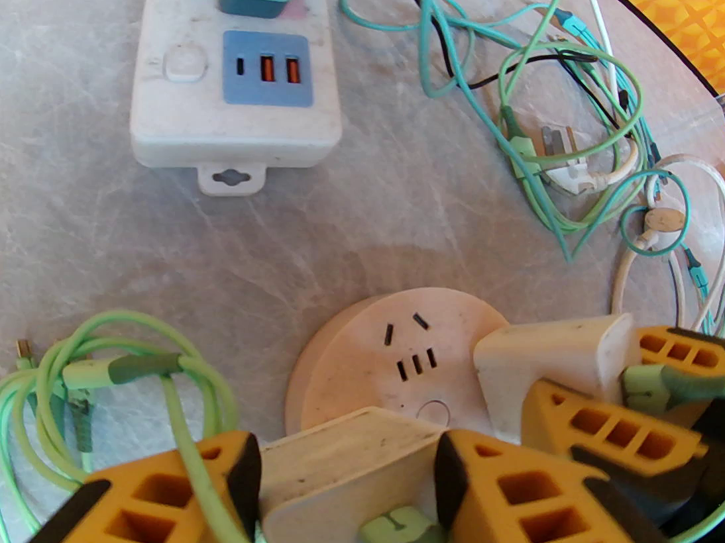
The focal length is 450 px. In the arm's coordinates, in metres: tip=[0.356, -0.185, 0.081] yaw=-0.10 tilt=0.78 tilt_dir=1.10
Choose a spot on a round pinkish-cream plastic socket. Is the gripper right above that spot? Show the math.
Round pinkish-cream plastic socket: at (372, 331)
Going straight down, the gripper lands at: (245, 386)
Error right in the picture ≈ 0.038 m
Error up in the picture ≈ 0.022 m
Picture right, in the arm's axes = (cos(yaw), sin(yaw)) = (cos(-0.10), sin(-0.10)) = (0.995, -0.100)
Picture up, in the arm's axes = (-sin(yaw), cos(yaw)) = (0.100, 0.995)
Move = error right × picture right + error up × picture up = 0.038 × (0.995, -0.100) + 0.022 × (0.100, 0.995) = (0.040, 0.018) m
Target = tip + move = (0.356, -0.185) + (0.040, 0.018) = (0.396, -0.167) m
Length of the move = √(0.040² + 0.018²) = 0.044 m
Lined up (within 0.02 m)? 0.044 ≥ 0.02, so no
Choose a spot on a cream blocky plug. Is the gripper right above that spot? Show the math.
Cream blocky plug: at (346, 464)
Going straight down, the gripper lands at: (245, 386)
Error right in the picture ≈ 0.008 m
Error up in the picture ≈ -0.010 m
Picture right, in the arm's axes = (cos(yaw), sin(yaw)) = (cos(-0.10), sin(-0.10)) = (0.995, -0.100)
Picture up, in the arm's axes = (-sin(yaw), cos(yaw)) = (0.100, 0.995)
Move = error right × picture right + error up × picture up = 0.008 × (0.995, -0.100) + (-0.010) × (0.100, 0.995) = (0.007, -0.011) m
Target = tip + move = (0.356, -0.185) + (0.007, -0.011) = (0.363, -0.196) m
Length of the move = √(0.007² + (-0.011)²) = 0.013 m
Lined up (within 0.02 m)? 0.013 < 0.02, so yes
